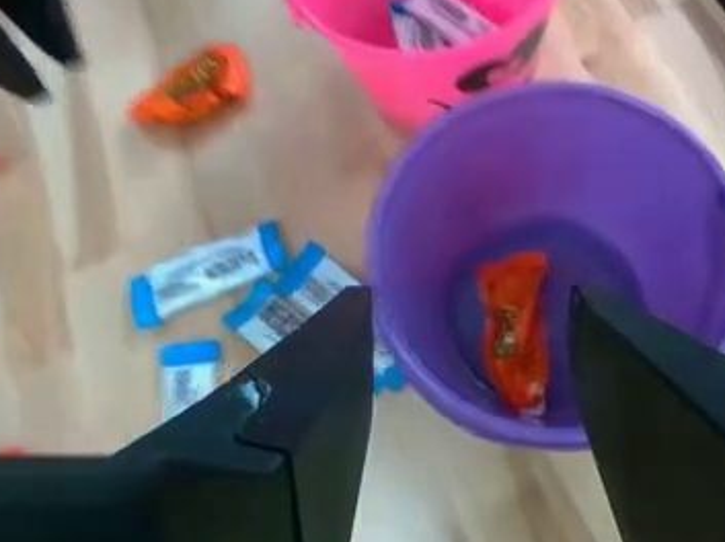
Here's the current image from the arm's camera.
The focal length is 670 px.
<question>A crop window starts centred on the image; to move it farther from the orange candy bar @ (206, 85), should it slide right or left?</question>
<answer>right</answer>
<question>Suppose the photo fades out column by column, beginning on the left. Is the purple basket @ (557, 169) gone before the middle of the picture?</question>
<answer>no</answer>
